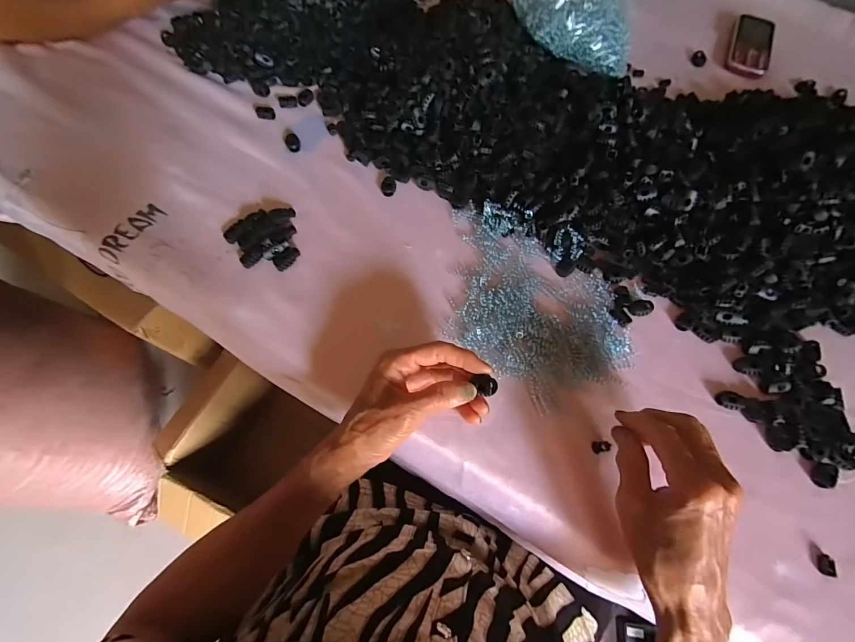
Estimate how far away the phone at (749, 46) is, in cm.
53.5
